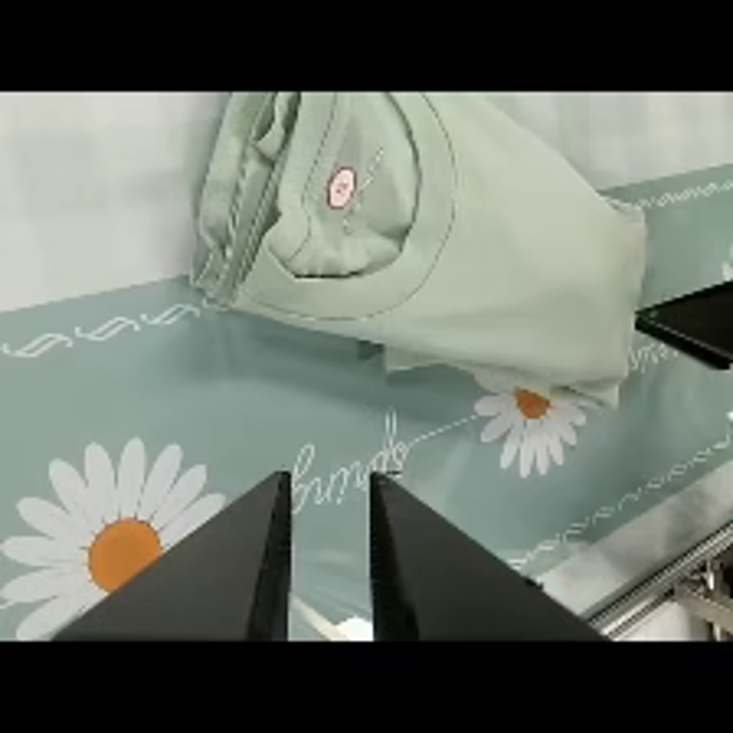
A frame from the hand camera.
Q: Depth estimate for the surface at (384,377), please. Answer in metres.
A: 0.487 m.
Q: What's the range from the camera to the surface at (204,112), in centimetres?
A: 41.7 cm.
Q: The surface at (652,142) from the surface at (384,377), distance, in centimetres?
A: 33.7 cm.
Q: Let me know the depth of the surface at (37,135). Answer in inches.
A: 14.5 in.
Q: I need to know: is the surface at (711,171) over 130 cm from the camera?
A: No.
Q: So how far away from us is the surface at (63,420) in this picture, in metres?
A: 0.376 m.
